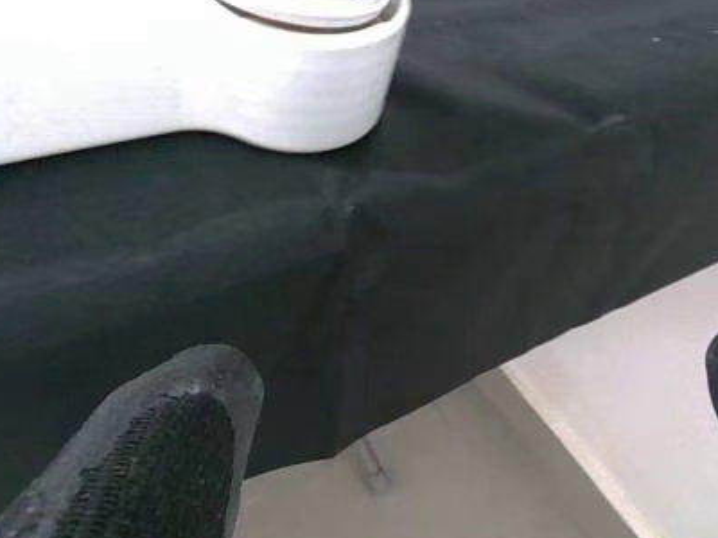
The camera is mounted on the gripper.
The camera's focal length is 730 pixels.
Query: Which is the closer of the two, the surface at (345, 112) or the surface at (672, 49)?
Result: the surface at (345, 112)
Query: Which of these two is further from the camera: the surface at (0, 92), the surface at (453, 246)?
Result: the surface at (453, 246)
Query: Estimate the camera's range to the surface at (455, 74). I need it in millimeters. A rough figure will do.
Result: 267 mm
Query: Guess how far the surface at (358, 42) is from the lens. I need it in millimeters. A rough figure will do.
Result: 207 mm
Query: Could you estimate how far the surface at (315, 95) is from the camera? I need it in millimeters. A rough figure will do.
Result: 214 mm
